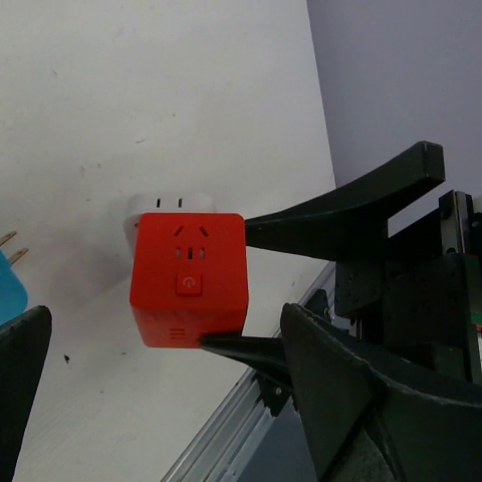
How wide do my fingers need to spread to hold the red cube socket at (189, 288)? My estimate is 5.7cm.
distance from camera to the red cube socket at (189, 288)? Roughly 19.1cm.
